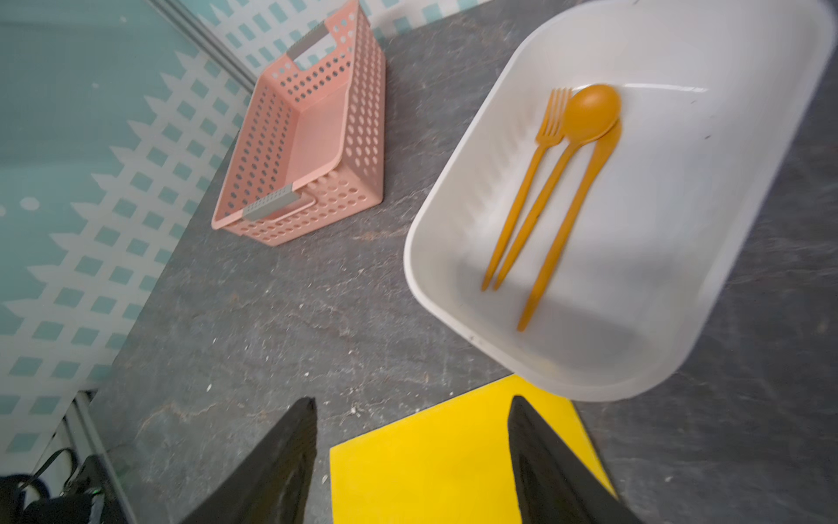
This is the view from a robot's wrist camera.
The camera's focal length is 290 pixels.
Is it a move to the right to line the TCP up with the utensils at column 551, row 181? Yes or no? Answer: yes
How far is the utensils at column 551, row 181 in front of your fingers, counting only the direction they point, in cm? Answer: 17 cm
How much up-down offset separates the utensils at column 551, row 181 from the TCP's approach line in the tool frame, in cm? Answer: up: 3 cm
